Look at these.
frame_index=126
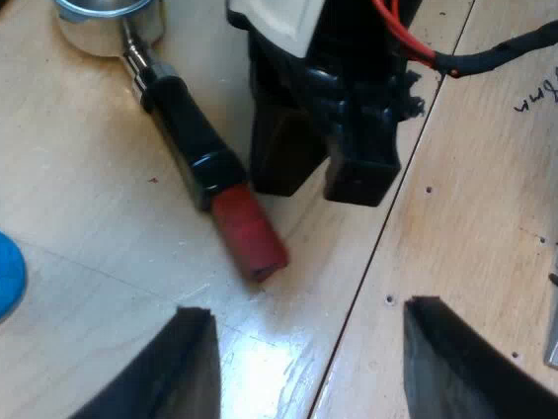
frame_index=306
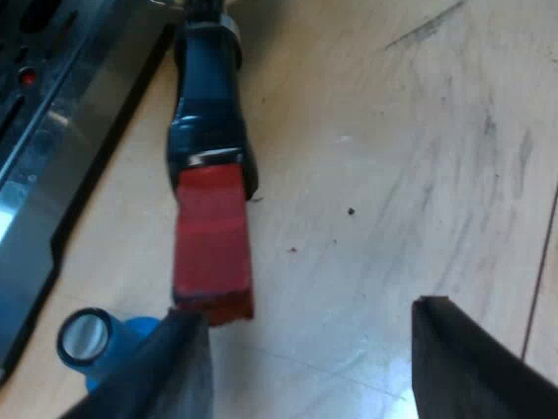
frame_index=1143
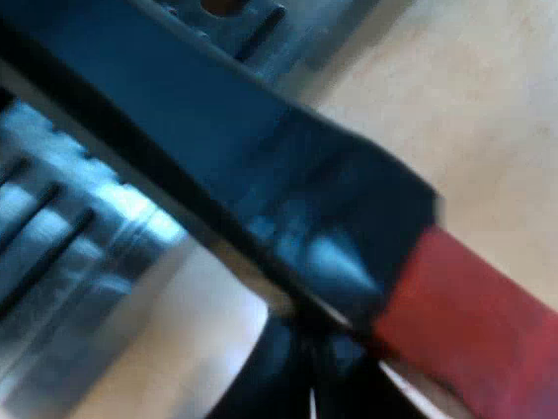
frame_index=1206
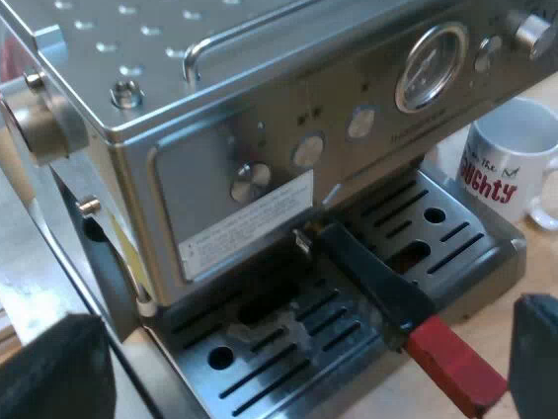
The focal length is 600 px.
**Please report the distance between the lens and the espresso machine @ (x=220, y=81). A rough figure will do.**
0.21m.

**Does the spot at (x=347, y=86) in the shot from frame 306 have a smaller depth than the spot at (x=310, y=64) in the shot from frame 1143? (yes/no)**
No.

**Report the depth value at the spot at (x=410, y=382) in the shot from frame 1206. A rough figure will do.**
0.48m.

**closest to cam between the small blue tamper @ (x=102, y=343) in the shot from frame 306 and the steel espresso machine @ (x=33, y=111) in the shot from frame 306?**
The small blue tamper.

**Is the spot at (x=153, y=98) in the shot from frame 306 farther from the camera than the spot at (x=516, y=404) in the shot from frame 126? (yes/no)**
Yes.

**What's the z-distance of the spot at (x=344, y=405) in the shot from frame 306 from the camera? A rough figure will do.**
0.28m.

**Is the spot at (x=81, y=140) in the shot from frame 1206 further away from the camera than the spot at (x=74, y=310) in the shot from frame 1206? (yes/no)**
No.

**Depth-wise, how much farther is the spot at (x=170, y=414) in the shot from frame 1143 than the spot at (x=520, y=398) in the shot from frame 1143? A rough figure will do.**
0.17m.

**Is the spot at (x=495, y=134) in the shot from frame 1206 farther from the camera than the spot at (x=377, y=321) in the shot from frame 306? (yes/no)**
Yes.

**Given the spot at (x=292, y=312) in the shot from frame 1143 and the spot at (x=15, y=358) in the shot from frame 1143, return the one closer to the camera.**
The spot at (x=292, y=312) in the shot from frame 1143.

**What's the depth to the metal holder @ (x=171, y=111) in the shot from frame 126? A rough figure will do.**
0.31m.

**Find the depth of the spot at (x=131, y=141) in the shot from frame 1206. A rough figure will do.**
0.20m.

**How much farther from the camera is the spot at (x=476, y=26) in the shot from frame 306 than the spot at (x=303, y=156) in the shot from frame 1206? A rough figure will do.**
0.12m.

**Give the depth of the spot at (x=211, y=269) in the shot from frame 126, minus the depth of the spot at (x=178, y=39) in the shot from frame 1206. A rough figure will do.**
0.09m.

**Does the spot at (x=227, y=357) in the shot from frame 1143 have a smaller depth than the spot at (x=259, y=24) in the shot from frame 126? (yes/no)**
No.

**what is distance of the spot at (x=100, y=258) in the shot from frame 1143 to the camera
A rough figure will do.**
0.22m.

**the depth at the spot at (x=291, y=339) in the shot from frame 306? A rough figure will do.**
0.30m.

